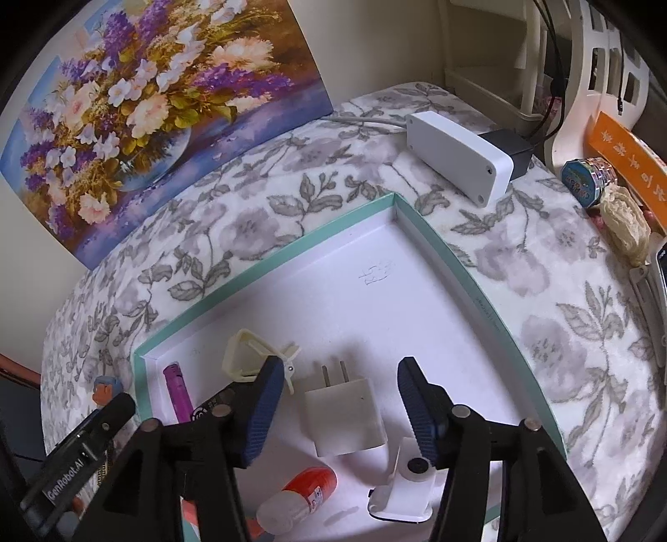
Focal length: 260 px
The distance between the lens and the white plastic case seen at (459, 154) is seven inches.
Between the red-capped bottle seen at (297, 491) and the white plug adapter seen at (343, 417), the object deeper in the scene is the white plug adapter.
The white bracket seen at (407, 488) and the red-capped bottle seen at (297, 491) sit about two inches from each other.
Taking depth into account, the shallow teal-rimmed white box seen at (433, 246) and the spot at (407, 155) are five inches apart.
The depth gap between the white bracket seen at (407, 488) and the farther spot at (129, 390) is five inches.
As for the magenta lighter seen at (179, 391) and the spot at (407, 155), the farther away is the spot at (407, 155).
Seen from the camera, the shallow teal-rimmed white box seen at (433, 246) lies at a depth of seven inches.
